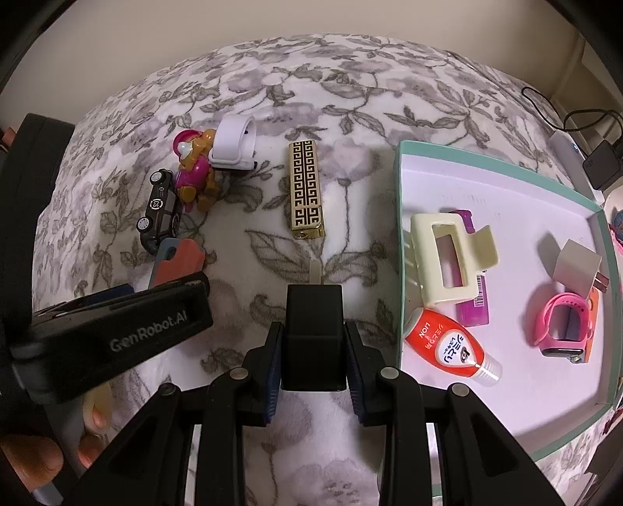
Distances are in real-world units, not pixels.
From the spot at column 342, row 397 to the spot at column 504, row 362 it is 11.8 cm.
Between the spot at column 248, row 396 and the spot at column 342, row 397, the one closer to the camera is the spot at column 248, row 396.
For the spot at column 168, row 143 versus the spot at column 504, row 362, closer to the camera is the spot at column 504, row 362.
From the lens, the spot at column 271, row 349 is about 9.2 cm away.
